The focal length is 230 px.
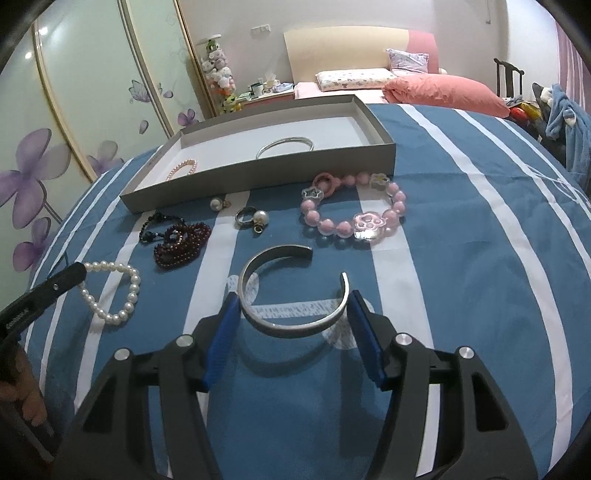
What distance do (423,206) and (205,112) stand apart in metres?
2.27

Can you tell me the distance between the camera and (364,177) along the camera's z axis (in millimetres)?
193

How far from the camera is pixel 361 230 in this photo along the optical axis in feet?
0.50

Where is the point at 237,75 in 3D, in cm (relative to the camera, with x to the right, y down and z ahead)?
(-55.0, -159.0, 171.4)

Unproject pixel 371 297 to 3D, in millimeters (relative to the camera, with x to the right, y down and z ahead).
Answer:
(47, 34, 128)

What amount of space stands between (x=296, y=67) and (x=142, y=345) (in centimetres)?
223.0

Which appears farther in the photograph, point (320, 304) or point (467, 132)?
point (467, 132)

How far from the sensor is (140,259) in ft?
0.62

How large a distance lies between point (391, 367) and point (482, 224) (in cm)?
15.9

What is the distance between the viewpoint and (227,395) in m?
0.10

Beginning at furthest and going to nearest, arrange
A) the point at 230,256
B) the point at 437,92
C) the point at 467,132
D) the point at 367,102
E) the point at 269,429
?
1. the point at 367,102
2. the point at 437,92
3. the point at 467,132
4. the point at 230,256
5. the point at 269,429

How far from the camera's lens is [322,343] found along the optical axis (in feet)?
0.38

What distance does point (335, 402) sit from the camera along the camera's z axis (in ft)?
0.31

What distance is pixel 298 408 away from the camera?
0.309 feet

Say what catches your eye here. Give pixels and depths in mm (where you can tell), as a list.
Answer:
- loose pearl (217,204): 206 mm
- pink bead bracelet (350,217)
- silver open cuff bangle (292,325)

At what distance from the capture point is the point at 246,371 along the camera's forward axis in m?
0.11

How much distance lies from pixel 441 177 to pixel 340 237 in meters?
0.13

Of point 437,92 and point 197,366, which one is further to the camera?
point 437,92
